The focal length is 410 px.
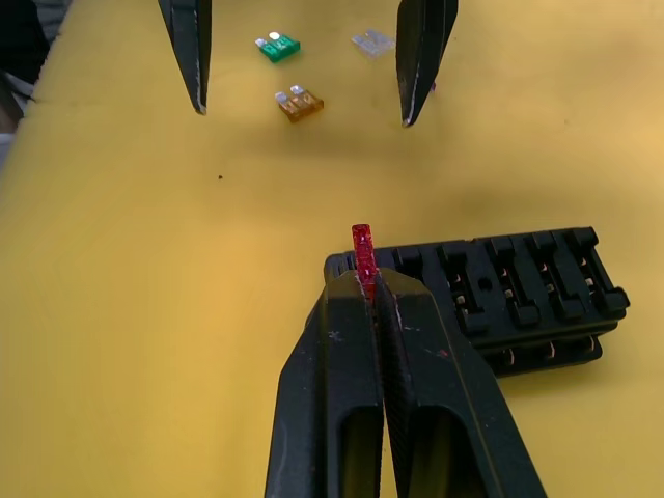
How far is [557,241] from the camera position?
0.142m

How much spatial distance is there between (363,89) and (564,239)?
0.118 metres

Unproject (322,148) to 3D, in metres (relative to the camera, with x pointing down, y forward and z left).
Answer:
(-0.043, 0.184, 0.005)

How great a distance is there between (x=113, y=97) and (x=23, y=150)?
4.6 centimetres

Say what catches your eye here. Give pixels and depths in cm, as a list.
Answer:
- green fuse [277, 47]: 21.0 cm
- red fuse [361, 249]: 10.5 cm

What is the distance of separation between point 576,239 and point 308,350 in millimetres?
114

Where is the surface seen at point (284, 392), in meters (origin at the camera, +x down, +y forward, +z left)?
(0.023, 0.063, 0.007)

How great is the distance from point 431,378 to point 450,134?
0.157 meters

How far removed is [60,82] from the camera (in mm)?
195

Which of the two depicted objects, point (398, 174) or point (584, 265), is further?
point (398, 174)

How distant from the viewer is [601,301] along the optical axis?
130 mm

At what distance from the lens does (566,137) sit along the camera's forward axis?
0.656 feet

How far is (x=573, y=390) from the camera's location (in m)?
0.142

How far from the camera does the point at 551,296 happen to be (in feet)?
0.435

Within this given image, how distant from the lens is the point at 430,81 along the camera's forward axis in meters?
0.137

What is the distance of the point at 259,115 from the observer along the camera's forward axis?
0.191 m

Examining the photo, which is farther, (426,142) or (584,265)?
(426,142)
